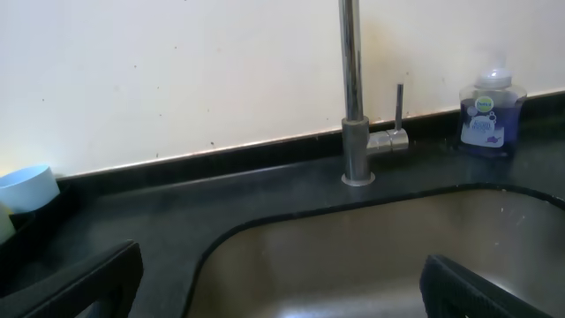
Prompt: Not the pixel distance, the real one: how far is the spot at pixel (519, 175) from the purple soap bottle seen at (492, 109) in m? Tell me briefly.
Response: That's roughly 0.107 m.

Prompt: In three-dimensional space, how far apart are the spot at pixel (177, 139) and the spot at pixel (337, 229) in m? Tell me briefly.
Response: Straight line: 0.302 m.

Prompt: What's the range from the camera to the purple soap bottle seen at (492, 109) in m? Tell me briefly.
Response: It's about 0.439 m away.

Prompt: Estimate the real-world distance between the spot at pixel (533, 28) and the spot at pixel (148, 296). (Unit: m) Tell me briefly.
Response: Roughly 0.681 m in a straight line.

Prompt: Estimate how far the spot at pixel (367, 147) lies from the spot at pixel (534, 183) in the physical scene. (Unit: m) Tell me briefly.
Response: The distance is about 0.218 m.

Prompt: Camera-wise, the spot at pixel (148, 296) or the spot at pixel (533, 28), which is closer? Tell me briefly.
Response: The spot at pixel (148, 296), it seems.

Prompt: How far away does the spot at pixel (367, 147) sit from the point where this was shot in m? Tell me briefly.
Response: I'd say 0.415 m.

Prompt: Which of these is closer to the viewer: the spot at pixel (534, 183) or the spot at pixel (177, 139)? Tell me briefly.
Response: The spot at pixel (534, 183), I think.

